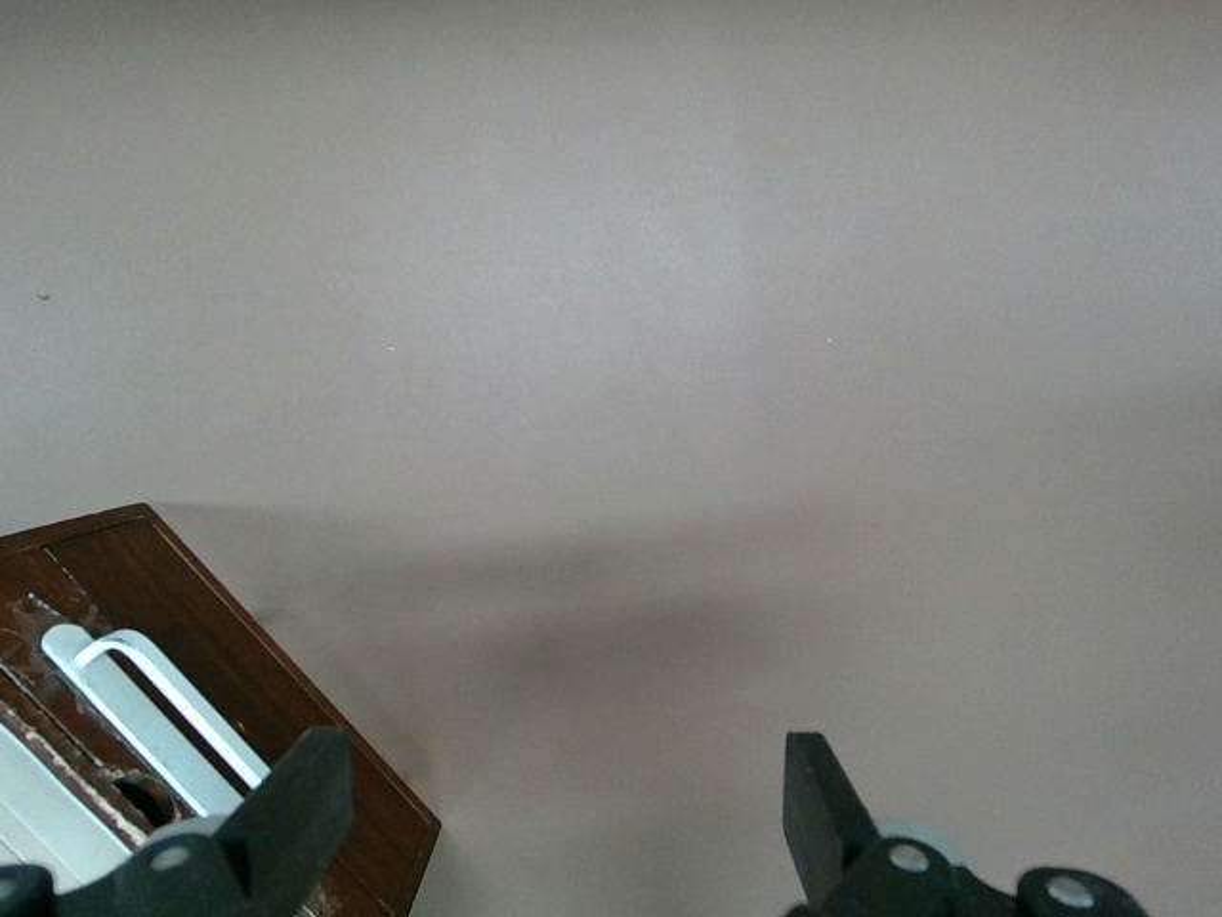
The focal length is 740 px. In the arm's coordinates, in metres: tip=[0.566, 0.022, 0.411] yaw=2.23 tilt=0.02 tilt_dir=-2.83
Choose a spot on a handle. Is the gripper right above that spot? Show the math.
Handle: at (163, 709)
Where the gripper would land: (593, 460)
Gap right in the picture ≈ -0.259 m
Gap up in the picture ≈ -0.129 m
Picture right, in the arm's axes = (cos(yaw), sin(yaw)) = (cos(2.23), sin(2.23)) = (-0.612, 0.790)
Picture up, in the arm's axes = (-sin(yaw), cos(yaw)) = (-0.790, -0.612)
Move = gap right * picture right + gap up * picture up = -0.259 * (-0.612, 0.790) + (-0.129) * (-0.790, -0.612) = (0.260, -0.126) m
Goal = tip + move = (0.566, 0.022) + (0.260, -0.126) = (0.826, -0.104) m
Length of the move = sqrt(0.260^2 + (-0.126)^2) = 0.289 m
Lined up (within 0.02 m)? 0.289 >= 0.02, so no
